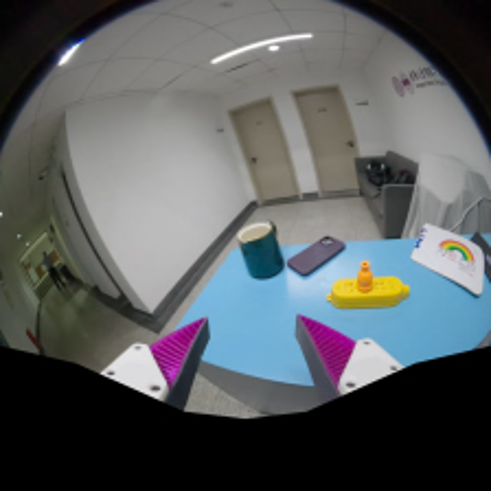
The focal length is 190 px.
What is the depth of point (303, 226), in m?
2.62
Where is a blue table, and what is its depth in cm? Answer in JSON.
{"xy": [264, 329], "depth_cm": 34.8}
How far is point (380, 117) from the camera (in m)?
2.09
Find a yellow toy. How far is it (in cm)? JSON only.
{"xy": [367, 286], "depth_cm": 29.4}
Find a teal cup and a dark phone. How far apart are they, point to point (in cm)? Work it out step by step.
Teal cup: at (261, 248), depth ≈ 44.3 cm
Dark phone: at (316, 255), depth ≈ 48.3 cm
Gap in the image plane ≈ 15.1 cm
Depth gap = 48.3 - 44.3 = 4.0 cm
Straight-line distance = √(gap in the image plane² + depth gap²) = √(15.1² + 4.0²) = 15.6 cm
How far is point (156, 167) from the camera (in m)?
1.89
